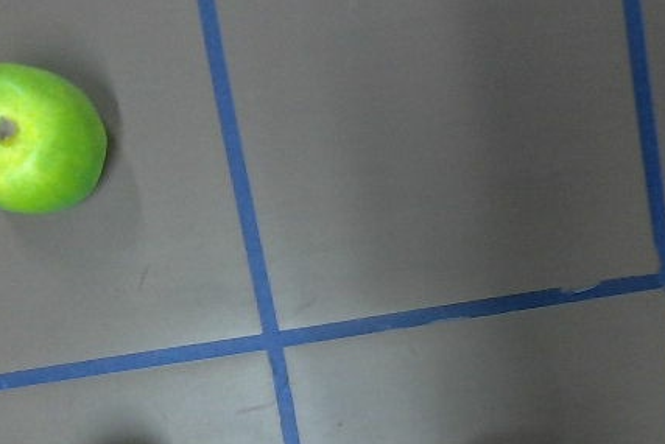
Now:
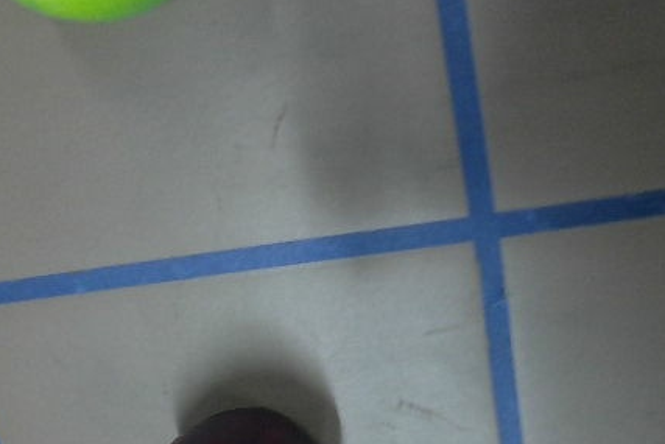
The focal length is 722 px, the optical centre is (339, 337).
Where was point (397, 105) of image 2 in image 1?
[216, 266]
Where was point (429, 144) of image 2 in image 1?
[235, 289]
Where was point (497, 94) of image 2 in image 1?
[274, 260]
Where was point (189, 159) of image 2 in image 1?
[85, 298]
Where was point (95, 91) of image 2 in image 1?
[28, 255]
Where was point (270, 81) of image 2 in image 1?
[139, 251]
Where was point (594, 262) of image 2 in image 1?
[341, 362]
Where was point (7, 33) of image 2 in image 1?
out of view
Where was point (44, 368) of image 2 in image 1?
out of view
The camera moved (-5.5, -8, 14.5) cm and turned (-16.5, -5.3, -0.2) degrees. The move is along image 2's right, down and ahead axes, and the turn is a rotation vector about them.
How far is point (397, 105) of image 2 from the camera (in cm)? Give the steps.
Same point in image 1: (216, 266)
Lens distortion: small
With the camera's turn undone = (216, 266) rotated by (16.5, 5.3, 0.2) degrees = (278, 45)
Disparity in x = 278 - 397 = -119 px
Pixels from centre = 278 - 339 = -61 px
Depth = (focal length * move right - pixels from centre * move ahead) / disparity = (722 * (-5.5) - (-61) * 14.5) / (-119) = (-3971 - (-884.5)) / (-119) = -3086.5 / (-119) = 25.9 cm
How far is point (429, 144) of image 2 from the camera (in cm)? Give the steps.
Same point in image 1: (235, 289)
Lens distortion: small
With the camera's turn undone = (235, 289) rotated by (16.5, 5.3, 0.2) degrees = (299, 71)
Disparity in x = 299 - 429 = -130 px
Pixels from centre = 299 - 339 = -40 px
Depth = (focal length * move right - pixels from centre * move ahead) / disparity = (722 * (-5.5) - (-40) * 14.5) / (-130) = (-3971 - (-580)) / (-130) = -3391 / (-130) = 26.1 cm
